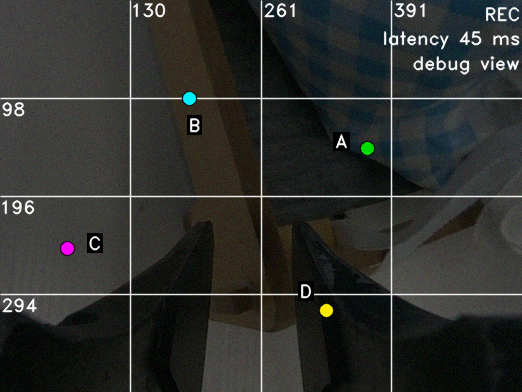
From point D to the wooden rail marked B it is 5.0 inches.
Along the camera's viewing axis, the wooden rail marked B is 7.3 inches out.
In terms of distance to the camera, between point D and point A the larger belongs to point A.
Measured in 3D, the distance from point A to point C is 6.4 inches.
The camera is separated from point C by 9.1 inches.
